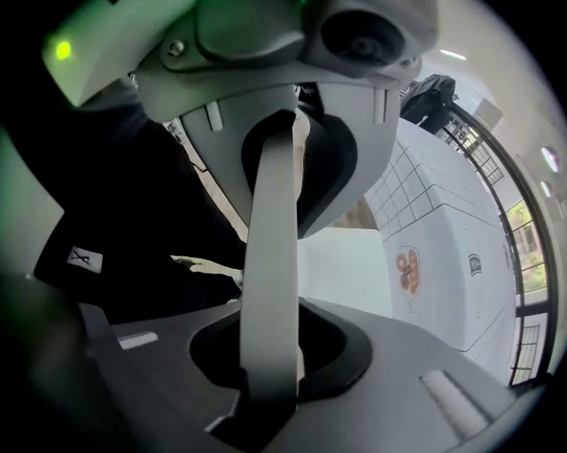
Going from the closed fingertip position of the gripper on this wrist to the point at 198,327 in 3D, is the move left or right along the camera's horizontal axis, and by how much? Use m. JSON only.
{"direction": "left", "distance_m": 0.033}

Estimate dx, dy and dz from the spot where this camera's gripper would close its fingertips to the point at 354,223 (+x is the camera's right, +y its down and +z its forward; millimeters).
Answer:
(574, -99, 886)

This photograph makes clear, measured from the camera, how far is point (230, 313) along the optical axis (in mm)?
68

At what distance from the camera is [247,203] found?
3.05 inches

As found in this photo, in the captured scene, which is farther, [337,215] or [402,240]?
[402,240]

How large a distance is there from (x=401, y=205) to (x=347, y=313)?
409 millimetres

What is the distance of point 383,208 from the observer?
0.40 metres

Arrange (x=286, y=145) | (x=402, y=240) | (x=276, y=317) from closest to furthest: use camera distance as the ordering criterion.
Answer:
(x=276, y=317) < (x=286, y=145) < (x=402, y=240)

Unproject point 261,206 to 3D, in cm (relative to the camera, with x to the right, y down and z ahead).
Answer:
(-1.1, -1.1, 6.4)

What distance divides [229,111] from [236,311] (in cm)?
10.2

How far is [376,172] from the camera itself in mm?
60

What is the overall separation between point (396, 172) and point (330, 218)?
0.42 m

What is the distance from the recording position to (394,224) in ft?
1.12

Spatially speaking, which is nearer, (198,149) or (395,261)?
(198,149)

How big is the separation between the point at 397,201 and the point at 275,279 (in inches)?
18.04

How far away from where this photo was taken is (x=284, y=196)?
0.215 ft

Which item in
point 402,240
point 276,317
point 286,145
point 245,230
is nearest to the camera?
point 276,317

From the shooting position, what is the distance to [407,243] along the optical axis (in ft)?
0.95

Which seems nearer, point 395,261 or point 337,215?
point 337,215

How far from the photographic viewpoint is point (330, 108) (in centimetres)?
3.9

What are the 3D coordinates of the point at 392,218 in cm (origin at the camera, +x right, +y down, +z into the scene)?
(34.3, -3.2, 35.6)

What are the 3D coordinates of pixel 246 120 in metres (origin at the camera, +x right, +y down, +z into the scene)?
(-0.015, -0.043, 0.044)

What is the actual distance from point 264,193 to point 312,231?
56 millimetres

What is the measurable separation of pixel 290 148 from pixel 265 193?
0.116 ft

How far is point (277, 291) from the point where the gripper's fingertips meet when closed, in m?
0.07

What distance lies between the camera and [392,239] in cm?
34.9

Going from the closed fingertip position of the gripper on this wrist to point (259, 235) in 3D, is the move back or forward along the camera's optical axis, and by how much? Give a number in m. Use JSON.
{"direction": "back", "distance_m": 0.049}
